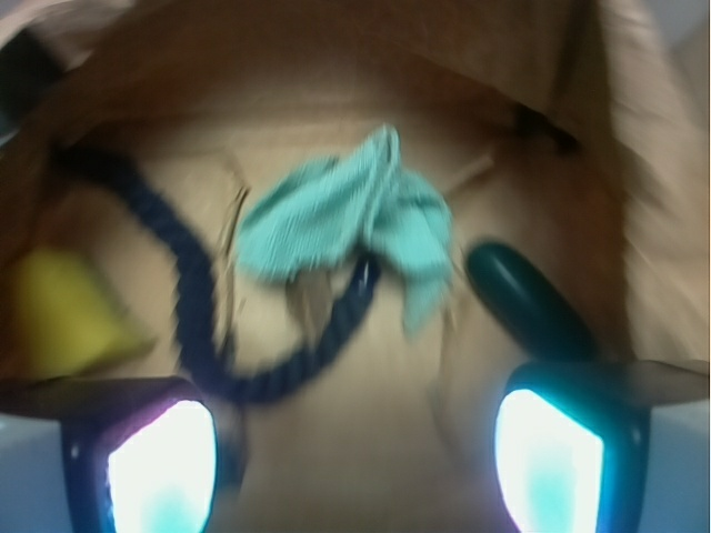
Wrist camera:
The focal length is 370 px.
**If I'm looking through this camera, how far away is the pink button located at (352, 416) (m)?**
I'd need a view that shows the pink button, and this one doesn't.

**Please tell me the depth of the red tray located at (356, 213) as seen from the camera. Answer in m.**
I don't see any red tray in this image.

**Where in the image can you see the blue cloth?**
(350, 218)

